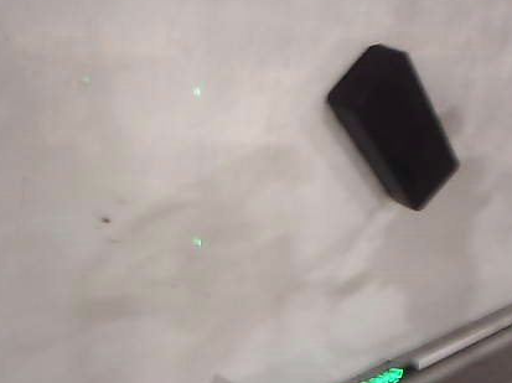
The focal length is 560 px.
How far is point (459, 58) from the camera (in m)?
0.421
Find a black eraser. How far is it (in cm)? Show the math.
Pixel: (381, 102)
Edges: (360, 150), (431, 105)
Size in the image = √((431 − 360)² + (150 − 105)²) = 84 px
Physical size ≈ 5.7 cm
Distance from the camera = focal length × physical size / size in the image = 560 × 5.7 / 84 = 38.0 cm
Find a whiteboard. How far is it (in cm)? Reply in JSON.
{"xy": [75, 101], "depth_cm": 27.9}
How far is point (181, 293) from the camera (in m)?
0.371
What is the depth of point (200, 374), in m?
0.416
